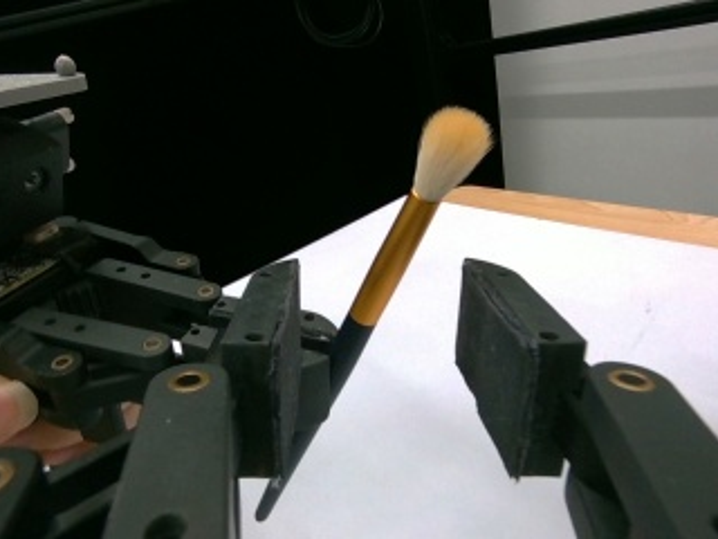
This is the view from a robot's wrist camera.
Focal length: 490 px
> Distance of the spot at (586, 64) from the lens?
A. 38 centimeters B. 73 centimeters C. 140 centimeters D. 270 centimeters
C
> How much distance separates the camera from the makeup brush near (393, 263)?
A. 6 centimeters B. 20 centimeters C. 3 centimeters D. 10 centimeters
D
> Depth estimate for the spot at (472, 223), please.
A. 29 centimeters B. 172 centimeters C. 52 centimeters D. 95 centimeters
C
